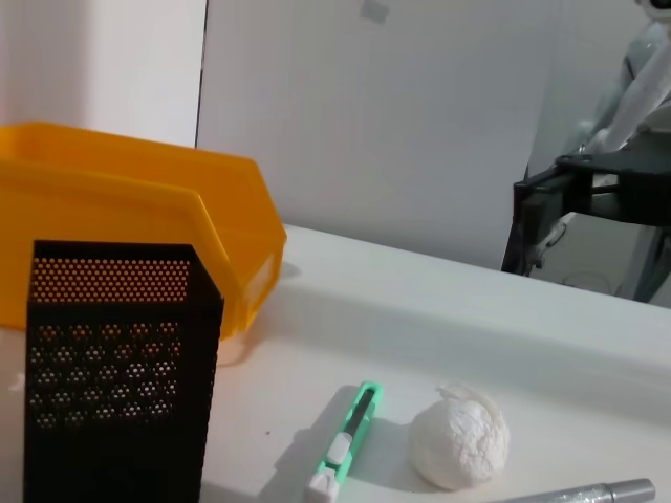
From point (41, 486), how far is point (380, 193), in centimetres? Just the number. 55.9
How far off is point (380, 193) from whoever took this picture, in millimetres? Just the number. 757
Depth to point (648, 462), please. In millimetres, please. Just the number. 388
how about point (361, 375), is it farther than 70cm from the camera No.
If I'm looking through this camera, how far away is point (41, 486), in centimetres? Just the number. 25.1
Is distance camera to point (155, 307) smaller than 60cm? Yes.
